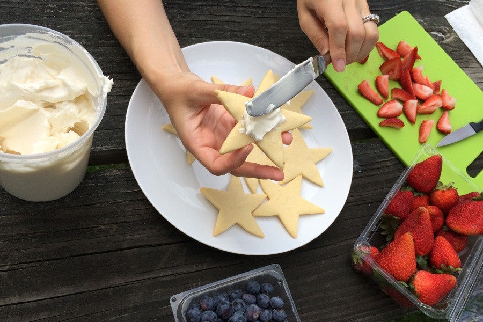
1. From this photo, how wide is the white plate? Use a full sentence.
Measured across, the white plate comes to 267 mm.
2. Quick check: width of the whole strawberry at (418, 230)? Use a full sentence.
For the whole strawberry at (418, 230), the width is 46 mm.
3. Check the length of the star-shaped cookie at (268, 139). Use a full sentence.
Measured end to end, the star-shaped cookie at (268, 139) is approximately 80 mm.
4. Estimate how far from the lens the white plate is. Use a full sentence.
The range from the camera to the white plate is 795 mm.
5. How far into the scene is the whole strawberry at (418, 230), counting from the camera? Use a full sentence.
The distance between the lens and the whole strawberry at (418, 230) is 800 mm.
